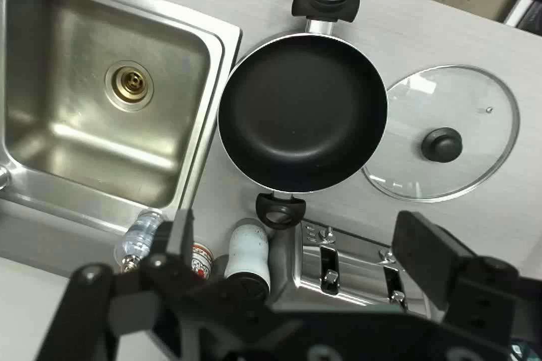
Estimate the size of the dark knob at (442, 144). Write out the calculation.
Actual size ≈ 5.7 cm
Edges: (442, 128), (442, 162)
Apparent size = 162 − 128 = 34 px
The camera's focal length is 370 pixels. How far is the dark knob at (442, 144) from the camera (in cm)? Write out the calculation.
Distance from the camera = focal length × actual size ÷ apparent size = 370 × 5.7 ÷ 34 = 62.0 cm
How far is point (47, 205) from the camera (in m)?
0.84
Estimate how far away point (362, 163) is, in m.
0.58
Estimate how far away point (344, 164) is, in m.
0.62
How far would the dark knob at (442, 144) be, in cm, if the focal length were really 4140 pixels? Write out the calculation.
Distance from the camera = focal length × actual size ÷ apparent size = 4140 × 5.7 ÷ 34 = 694.1 cm
